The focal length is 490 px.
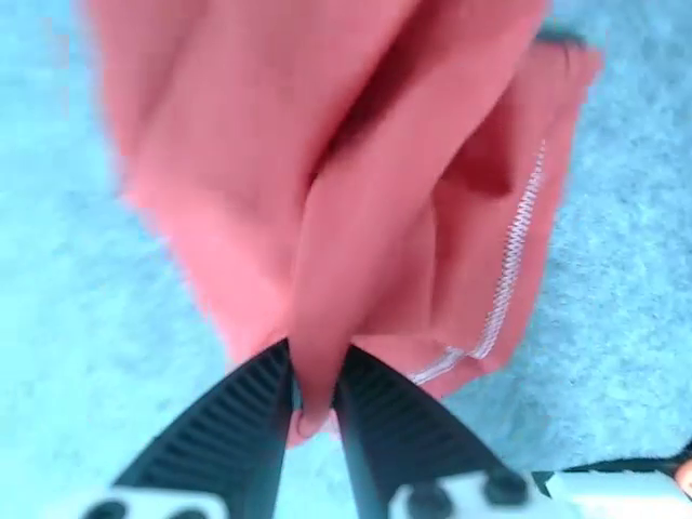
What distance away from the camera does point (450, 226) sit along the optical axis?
17.0cm

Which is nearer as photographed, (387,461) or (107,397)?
(387,461)

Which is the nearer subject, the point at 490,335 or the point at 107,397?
the point at 490,335

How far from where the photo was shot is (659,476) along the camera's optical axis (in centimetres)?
22.8

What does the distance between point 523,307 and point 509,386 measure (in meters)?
0.044

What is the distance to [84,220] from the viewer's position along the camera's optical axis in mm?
207

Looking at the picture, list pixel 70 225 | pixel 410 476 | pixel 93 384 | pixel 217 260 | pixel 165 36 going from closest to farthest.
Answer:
1. pixel 410 476
2. pixel 165 36
3. pixel 217 260
4. pixel 70 225
5. pixel 93 384

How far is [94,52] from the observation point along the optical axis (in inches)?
7.21

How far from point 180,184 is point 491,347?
0.140 m

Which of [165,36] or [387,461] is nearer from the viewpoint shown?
[387,461]

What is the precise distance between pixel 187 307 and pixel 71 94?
3.80 inches

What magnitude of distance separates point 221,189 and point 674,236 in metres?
0.179

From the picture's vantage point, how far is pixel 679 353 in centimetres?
21.2

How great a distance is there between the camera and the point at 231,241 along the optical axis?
182 mm

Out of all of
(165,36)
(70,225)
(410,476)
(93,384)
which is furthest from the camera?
(93,384)

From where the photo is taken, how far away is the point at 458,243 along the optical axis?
17.2 cm

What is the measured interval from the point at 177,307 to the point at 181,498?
152mm

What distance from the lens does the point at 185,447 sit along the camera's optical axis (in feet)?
0.291

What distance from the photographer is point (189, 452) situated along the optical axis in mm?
87

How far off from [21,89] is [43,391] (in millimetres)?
140

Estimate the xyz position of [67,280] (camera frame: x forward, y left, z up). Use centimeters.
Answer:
(21.7, 12.2, -0.9)

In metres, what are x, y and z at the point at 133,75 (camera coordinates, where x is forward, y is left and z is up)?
(0.174, 0.075, 0.066)

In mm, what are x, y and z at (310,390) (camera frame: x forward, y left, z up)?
(123, 8, -33)
